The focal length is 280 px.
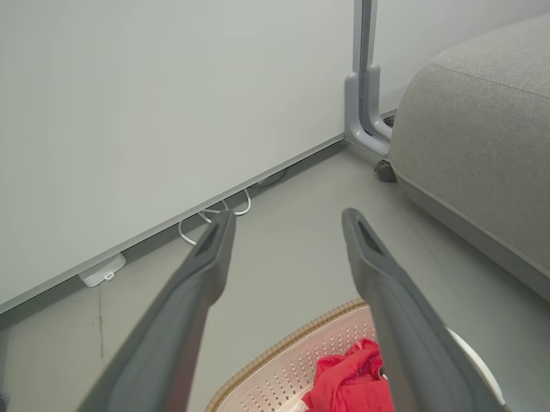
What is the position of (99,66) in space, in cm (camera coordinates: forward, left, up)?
(43.5, 26.9, 21.6)

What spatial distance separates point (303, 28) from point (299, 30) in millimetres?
10

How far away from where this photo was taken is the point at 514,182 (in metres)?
0.358

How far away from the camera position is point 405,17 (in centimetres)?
66.9

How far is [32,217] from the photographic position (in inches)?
20.09

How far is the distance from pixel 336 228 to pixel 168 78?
0.464m

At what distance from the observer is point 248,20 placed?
0.501 metres

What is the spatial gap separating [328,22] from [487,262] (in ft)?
1.964

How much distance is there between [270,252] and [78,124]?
428 millimetres

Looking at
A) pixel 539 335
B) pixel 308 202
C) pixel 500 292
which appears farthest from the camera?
pixel 308 202

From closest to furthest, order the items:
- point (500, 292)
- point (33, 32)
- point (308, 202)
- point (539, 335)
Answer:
point (33, 32)
point (539, 335)
point (500, 292)
point (308, 202)

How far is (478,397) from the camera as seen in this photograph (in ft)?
0.147

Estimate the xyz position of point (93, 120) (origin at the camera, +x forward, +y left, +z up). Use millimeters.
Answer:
(473, 298, 142)

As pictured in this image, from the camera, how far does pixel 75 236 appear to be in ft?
1.872

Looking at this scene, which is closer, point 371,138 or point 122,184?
point 122,184

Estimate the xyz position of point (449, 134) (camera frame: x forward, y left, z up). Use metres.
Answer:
(0.425, -0.281, 0.115)

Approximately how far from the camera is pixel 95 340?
567mm

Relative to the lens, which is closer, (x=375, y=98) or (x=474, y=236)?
(x=474, y=236)

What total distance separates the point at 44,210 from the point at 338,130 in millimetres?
685

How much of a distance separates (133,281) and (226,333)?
0.872 feet

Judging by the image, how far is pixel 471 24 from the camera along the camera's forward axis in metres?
0.795

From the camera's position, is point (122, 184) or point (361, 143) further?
point (361, 143)

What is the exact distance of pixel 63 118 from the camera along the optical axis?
45.1 cm
